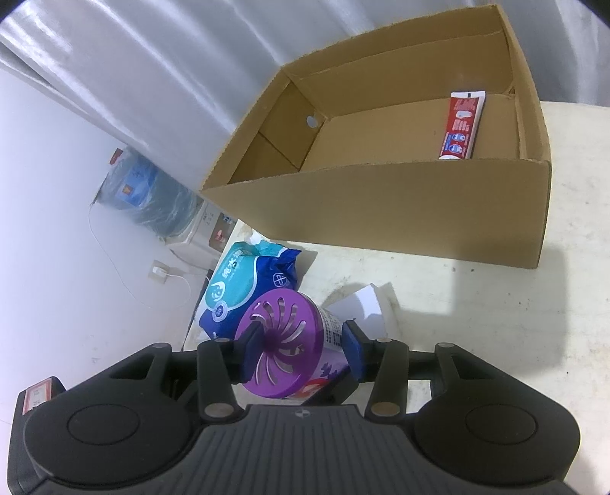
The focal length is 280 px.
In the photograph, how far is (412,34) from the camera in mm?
223

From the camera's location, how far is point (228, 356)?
0.093m

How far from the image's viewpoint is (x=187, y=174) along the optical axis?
2.741ft

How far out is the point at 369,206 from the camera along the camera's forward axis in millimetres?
198

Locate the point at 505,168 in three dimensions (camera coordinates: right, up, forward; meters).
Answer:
(0.092, 0.042, 0.109)

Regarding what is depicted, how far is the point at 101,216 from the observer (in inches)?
34.28

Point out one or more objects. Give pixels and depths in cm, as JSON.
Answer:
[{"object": "table", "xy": [534, 324], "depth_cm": 16.1}]

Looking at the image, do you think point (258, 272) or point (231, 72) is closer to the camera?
point (258, 272)

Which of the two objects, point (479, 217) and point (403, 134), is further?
point (403, 134)

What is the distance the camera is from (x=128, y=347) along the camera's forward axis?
1.038m

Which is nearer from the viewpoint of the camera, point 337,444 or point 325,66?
point 337,444

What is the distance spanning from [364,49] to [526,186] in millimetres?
261

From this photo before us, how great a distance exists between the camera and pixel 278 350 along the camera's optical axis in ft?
0.496

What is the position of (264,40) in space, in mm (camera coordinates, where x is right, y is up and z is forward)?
(-75, 358, 377)

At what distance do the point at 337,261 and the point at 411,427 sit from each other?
248 mm

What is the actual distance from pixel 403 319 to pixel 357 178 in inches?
5.02

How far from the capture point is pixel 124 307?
1.009 meters

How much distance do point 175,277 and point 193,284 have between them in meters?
0.103
